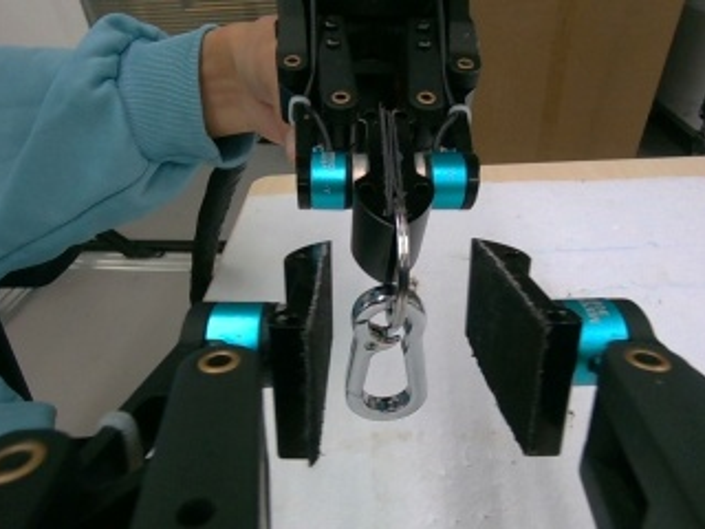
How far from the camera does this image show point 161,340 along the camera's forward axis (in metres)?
1.46

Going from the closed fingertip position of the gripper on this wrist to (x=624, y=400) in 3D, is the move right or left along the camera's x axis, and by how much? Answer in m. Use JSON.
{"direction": "right", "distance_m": 0.029}

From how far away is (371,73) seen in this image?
0.553 feet

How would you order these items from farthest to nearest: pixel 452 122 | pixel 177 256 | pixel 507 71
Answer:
1. pixel 177 256
2. pixel 507 71
3. pixel 452 122

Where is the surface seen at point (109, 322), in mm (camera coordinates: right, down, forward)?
(-790, 189, 1540)

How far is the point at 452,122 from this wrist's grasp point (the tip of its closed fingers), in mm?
65

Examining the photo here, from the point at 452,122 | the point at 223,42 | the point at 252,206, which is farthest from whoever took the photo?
the point at 252,206

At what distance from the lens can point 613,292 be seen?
0.37 meters

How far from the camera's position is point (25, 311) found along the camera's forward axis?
64.12 inches

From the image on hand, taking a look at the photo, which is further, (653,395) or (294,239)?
(294,239)

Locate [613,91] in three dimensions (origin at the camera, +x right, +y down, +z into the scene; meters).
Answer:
(0.947, -0.628, 1.728)

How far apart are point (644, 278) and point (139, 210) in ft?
1.25

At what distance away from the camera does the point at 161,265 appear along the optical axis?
177.9cm

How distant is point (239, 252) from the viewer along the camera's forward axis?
17.85 inches

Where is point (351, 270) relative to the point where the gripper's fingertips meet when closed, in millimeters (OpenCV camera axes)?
(-10, -4, 306)

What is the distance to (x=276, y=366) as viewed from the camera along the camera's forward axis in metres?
0.08

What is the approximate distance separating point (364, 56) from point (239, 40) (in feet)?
0.33

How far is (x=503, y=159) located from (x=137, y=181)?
1.77 metres

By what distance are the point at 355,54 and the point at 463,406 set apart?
0.22 metres

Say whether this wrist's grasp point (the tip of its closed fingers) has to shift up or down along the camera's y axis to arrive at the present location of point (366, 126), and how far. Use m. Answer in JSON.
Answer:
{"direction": "up", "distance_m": 0.047}

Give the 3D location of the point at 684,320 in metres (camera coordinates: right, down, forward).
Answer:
(0.238, 0.040, 0.342)

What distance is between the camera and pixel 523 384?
0.09 metres

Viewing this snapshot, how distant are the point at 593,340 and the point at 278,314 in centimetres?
5.5

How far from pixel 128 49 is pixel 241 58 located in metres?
0.09

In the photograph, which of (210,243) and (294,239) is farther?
(294,239)

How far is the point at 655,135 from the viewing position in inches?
83.31

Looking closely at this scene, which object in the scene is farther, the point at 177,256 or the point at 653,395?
the point at 177,256
